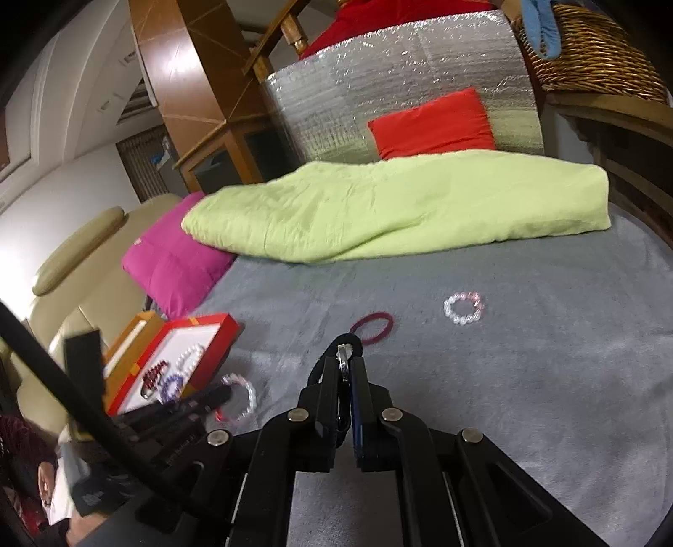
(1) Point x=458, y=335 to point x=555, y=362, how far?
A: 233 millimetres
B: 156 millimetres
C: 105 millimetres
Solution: C: 105 millimetres
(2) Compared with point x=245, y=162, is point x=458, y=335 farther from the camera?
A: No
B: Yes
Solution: A: No
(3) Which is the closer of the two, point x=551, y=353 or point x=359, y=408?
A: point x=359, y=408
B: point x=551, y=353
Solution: A: point x=359, y=408
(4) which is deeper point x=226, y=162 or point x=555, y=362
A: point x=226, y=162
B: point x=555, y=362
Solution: A: point x=226, y=162
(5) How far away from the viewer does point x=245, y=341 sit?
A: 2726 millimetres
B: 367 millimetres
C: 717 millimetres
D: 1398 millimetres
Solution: B: 367 millimetres
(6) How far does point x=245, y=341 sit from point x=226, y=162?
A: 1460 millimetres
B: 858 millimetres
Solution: B: 858 millimetres
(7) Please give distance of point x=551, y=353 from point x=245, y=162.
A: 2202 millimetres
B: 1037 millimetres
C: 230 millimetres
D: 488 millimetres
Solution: B: 1037 millimetres
